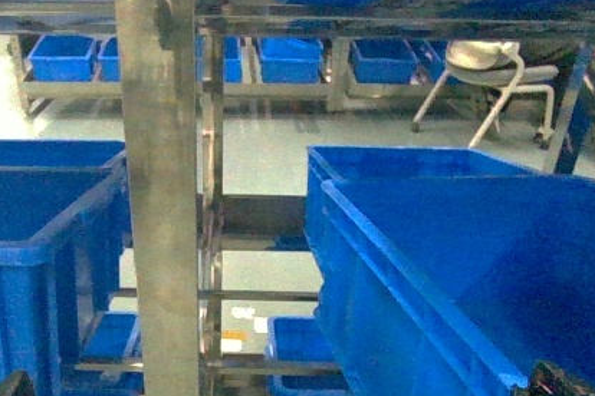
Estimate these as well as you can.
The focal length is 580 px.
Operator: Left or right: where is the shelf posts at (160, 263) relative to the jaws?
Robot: left
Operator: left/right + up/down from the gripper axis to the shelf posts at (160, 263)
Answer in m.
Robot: Shift 0.048 m to the left and 0.103 m down.
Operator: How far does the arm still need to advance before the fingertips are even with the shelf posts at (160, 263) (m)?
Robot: Looks like 0.216 m.
